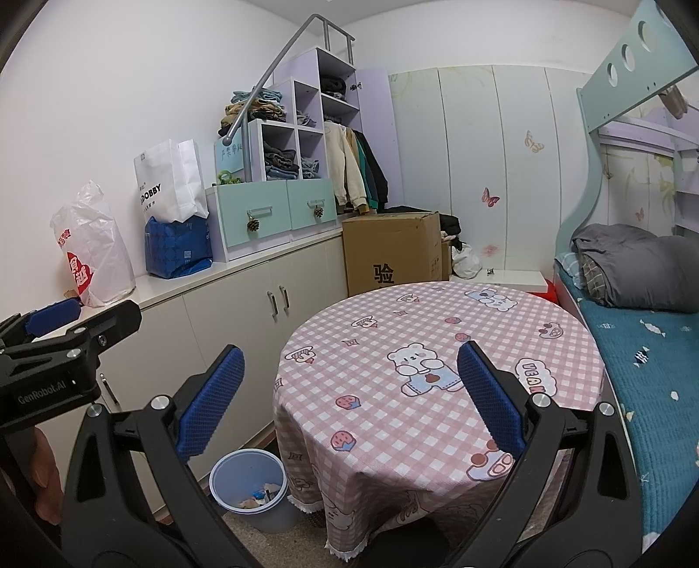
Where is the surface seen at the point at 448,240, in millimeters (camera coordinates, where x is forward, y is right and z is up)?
(1542, 586, 176)

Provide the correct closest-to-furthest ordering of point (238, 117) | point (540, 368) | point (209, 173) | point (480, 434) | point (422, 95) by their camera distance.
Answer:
point (480, 434) < point (540, 368) < point (238, 117) < point (209, 173) < point (422, 95)

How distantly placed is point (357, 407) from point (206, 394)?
267mm

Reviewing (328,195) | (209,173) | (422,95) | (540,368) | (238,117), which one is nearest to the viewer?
(540,368)

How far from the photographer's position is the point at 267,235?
111.0 centimetres

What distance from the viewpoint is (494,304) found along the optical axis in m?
0.522

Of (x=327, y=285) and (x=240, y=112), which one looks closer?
(x=240, y=112)

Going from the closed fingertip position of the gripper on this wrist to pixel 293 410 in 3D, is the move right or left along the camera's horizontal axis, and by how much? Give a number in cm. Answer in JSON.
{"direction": "left", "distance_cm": 7.4}

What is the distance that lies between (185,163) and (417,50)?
1.779 m

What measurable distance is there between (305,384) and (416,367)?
0.533 feet

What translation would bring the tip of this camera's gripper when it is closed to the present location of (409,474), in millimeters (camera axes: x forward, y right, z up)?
(67, 54, -157)

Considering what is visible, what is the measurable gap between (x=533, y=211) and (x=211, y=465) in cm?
219.4

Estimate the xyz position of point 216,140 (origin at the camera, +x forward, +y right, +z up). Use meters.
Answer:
(1.171, -0.711, 0.678)

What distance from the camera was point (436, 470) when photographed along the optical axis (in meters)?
0.194

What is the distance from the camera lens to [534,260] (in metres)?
1.529

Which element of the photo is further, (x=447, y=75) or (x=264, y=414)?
(x=447, y=75)

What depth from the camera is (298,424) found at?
0.281 meters

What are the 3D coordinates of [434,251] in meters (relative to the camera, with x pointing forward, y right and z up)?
(1.313, 0.416, 0.088)

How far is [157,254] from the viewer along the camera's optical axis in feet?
2.626

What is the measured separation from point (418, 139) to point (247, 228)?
134.9 centimetres

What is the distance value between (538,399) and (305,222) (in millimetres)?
1310

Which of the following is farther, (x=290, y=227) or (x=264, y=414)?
(x=290, y=227)

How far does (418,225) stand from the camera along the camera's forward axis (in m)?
1.191

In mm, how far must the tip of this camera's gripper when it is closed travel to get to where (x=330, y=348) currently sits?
334

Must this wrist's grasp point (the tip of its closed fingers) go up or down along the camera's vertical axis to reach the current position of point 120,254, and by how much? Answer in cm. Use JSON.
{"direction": "up", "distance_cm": 8.2}

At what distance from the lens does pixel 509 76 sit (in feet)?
4.021

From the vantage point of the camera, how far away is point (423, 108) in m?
1.606
